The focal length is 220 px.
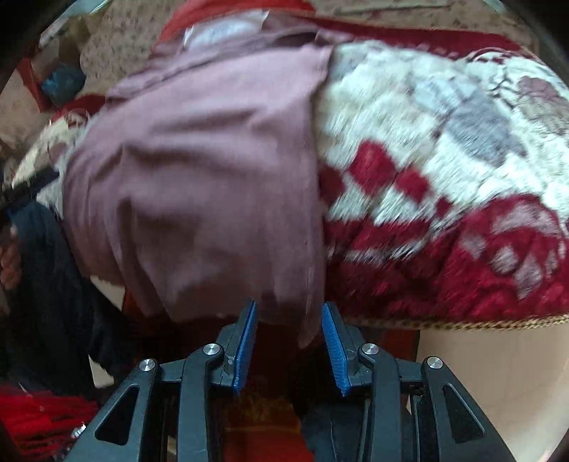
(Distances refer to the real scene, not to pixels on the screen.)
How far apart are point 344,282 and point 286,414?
402 millimetres

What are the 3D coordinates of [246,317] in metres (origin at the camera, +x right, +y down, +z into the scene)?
(-0.018, 0.031, 0.098)

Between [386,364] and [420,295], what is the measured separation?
6.8 centimetres

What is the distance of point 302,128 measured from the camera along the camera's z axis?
0.11 meters

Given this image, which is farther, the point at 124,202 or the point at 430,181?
the point at 124,202

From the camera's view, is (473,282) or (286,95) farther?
(286,95)

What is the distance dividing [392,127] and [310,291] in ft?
0.39

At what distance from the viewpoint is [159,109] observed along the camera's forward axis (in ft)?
0.53

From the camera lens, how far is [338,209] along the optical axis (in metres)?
0.12

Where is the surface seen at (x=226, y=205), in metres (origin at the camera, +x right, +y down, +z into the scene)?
(-0.035, -0.027, 0.125)

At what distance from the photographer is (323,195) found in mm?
118

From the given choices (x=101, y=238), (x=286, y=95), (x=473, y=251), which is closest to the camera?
(x=473, y=251)

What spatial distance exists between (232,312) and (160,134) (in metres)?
0.16

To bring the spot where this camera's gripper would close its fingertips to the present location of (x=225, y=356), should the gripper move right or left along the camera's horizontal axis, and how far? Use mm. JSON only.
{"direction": "left", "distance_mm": 24}

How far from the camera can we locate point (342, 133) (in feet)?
0.39

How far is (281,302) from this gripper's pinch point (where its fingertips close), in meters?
0.007

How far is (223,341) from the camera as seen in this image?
8.4 centimetres

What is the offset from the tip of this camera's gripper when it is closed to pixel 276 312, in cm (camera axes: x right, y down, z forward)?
(-0.7, 0.2, 0.6)

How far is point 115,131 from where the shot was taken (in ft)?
0.60

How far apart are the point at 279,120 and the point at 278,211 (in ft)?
0.20

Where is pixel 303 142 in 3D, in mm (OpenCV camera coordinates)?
(10, -61, 112)

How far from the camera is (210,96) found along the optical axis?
0.490 ft

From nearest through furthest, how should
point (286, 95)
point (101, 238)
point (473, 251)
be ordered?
point (473, 251) → point (286, 95) → point (101, 238)

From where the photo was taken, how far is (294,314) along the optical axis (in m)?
0.13

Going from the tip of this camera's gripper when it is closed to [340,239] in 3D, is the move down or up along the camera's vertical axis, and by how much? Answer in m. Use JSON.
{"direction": "up", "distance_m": 0.043}

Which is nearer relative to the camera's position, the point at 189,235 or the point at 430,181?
the point at 430,181
